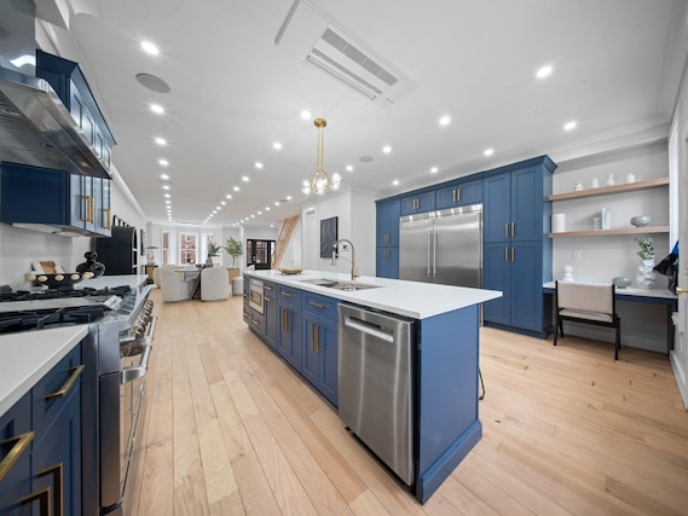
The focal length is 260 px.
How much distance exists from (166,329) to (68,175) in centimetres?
279

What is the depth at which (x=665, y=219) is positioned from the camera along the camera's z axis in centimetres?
281

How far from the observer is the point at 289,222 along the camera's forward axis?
1062 cm

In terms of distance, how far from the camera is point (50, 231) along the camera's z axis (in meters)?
2.33

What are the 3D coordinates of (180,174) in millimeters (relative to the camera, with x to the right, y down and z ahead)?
(-3206, -1659, 5284)

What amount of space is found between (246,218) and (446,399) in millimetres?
10898

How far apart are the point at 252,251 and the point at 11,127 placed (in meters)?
13.4

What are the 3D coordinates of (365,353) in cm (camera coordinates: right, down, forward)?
(14, 54, 145)

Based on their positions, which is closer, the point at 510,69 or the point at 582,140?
the point at 510,69

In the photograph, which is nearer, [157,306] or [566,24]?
[566,24]

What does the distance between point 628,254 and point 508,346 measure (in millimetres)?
1930

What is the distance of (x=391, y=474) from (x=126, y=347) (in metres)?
1.47

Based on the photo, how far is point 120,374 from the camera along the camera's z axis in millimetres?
1152

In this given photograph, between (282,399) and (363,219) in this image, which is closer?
(282,399)

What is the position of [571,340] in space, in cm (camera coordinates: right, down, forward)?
(310, 111, 329)

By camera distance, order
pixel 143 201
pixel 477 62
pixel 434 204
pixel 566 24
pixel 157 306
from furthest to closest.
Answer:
pixel 143 201 > pixel 157 306 > pixel 434 204 > pixel 477 62 > pixel 566 24

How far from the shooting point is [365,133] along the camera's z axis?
3.28m

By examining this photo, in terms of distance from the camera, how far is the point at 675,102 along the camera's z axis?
90.6 inches

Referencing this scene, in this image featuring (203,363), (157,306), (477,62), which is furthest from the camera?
(157,306)

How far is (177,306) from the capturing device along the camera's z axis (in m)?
5.94

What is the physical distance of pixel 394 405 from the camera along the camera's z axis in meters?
1.29

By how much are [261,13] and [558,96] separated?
2.69 m

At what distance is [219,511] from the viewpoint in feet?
3.95
